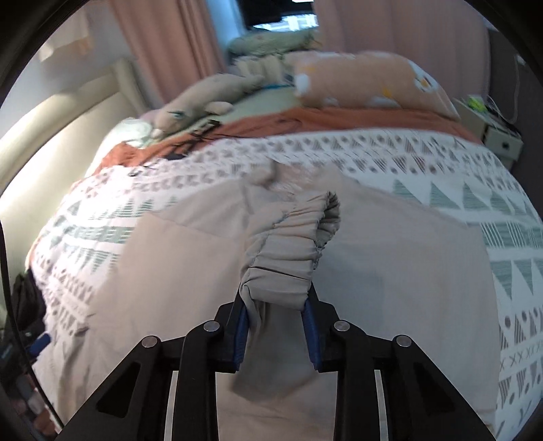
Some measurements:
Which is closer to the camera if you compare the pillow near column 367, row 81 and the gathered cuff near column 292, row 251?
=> The gathered cuff.
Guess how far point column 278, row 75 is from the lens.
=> About 1.013 meters.
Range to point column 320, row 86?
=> About 0.569 meters.
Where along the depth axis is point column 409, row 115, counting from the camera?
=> About 0.495 meters.
